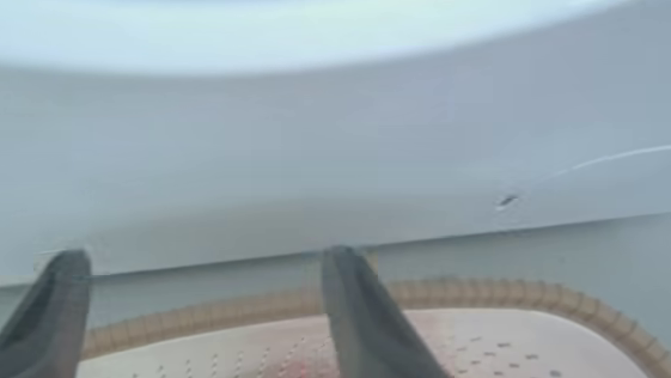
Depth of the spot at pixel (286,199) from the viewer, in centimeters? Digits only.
28.9
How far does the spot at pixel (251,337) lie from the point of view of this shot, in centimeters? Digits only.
25.4
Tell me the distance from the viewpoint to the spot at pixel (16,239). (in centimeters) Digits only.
27.4
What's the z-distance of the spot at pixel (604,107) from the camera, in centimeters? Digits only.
26.3
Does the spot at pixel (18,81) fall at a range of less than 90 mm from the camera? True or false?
False
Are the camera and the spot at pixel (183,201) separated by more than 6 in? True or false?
True
